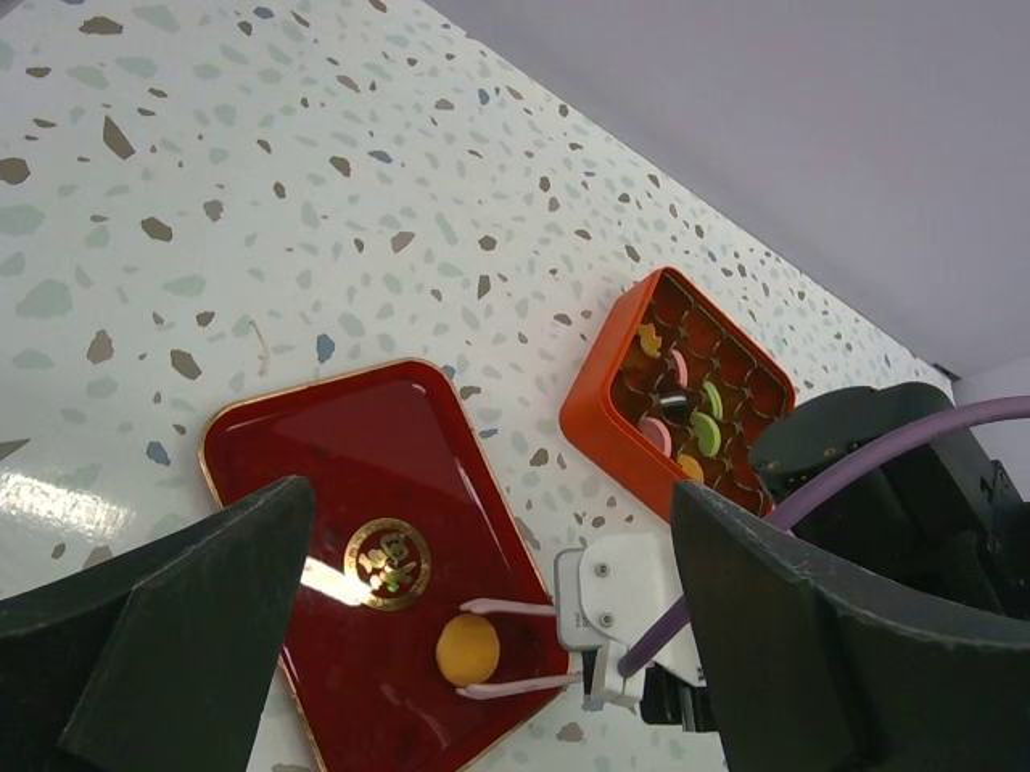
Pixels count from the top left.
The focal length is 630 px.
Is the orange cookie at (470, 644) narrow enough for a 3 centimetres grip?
no
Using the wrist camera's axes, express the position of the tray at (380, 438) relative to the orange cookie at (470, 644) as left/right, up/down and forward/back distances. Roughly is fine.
left 6 centimetres; up 12 centimetres; forward 3 centimetres
